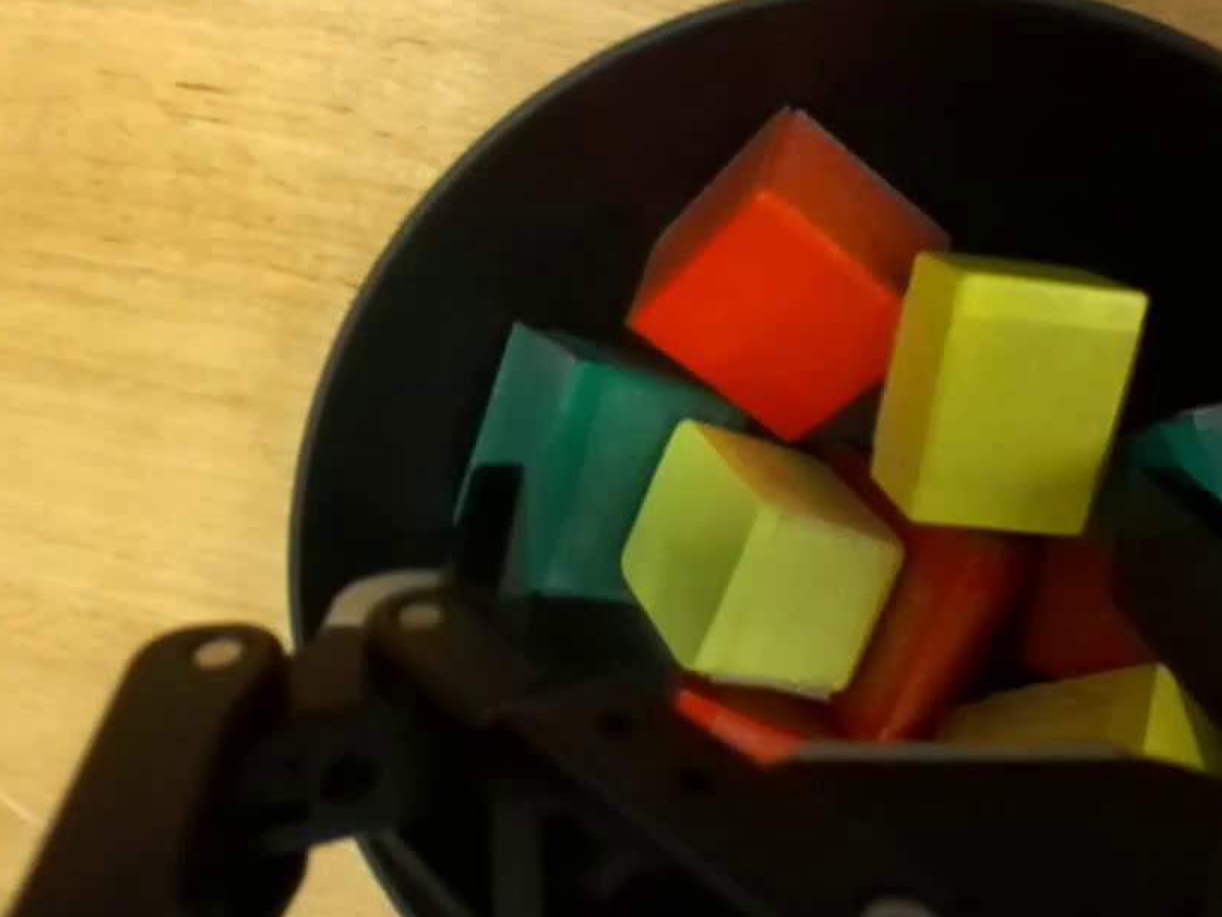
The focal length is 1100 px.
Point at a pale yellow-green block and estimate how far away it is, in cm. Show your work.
Position in the image: (1015, 341)
Opposite edges: (890, 371), (1115, 424)
Size in the image = √((1115 - 890)² + (424 - 371)²) = 231 px
Physical size ≈ 3.3 cm
Distance from the camera = focal length · physical size / size in the image = 1100 · 3.3 / 231 = 15.7 cm
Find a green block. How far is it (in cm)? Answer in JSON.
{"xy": [581, 408], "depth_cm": 18.2}
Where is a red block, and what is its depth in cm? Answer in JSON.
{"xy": [782, 254], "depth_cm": 17.2}
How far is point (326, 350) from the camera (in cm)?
23.4
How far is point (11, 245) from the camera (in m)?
0.24
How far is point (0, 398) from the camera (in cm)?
24.8
